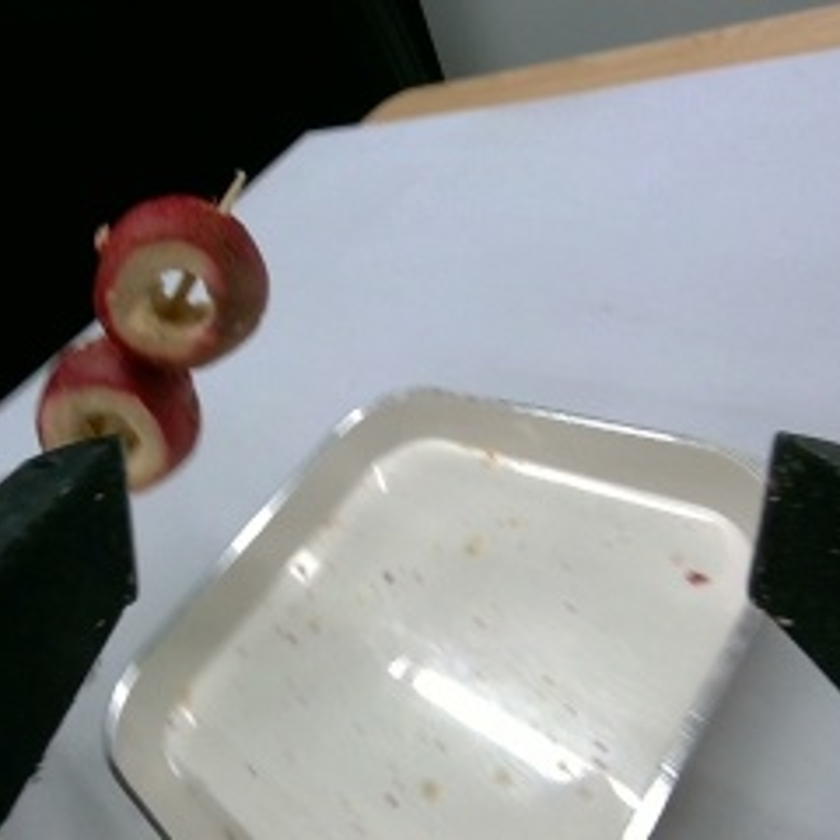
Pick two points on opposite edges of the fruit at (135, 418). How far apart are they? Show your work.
Physical span: about 3.1 cm
Endpoints: (46, 381), (194, 444)
Apparent span = sqrt((194 - 46)^2 + (444 - 381)^2) = 161 px
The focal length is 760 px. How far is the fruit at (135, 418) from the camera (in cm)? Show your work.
Distance = focal length * physical span / apparent span = 760 * 3.1 / 161 = 14.6 cm
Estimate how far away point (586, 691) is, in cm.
17.4
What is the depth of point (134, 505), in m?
0.340
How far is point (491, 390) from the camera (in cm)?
27.4
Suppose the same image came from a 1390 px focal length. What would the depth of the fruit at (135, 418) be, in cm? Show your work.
Distance = focal length * physical span / apparent span = 1390 * 3.1 / 161 = 26.8 cm
